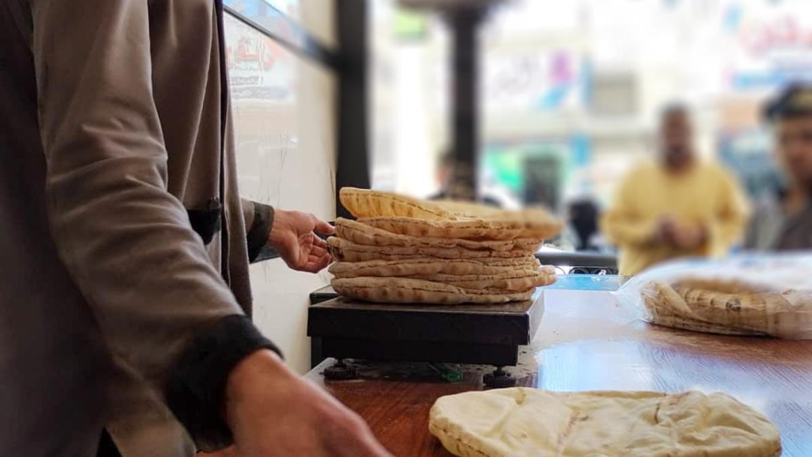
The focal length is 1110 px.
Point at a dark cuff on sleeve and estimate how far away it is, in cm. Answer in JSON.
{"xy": [210, 378], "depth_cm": 93.3}
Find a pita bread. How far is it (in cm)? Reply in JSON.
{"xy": [476, 279], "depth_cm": 138.1}
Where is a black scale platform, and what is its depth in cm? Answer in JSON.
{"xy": [421, 330], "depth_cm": 134.5}
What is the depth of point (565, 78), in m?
0.869
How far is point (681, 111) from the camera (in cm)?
81.9
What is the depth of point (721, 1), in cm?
83.3
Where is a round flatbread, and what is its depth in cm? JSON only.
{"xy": [430, 267], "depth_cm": 137.2}
